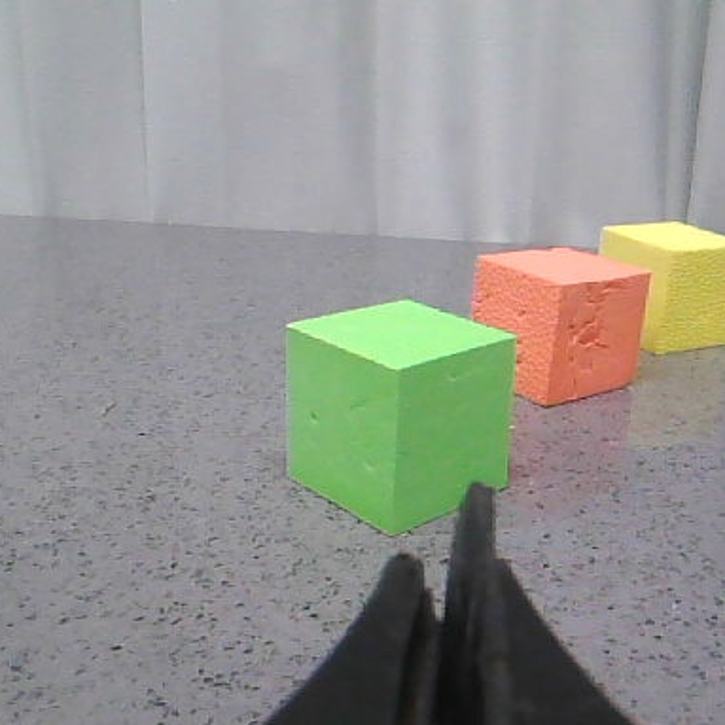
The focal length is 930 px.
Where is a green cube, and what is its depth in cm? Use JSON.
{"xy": [400, 387], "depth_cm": 29.7}
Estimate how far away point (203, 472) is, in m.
0.354
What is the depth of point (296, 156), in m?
0.739
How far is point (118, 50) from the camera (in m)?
0.704
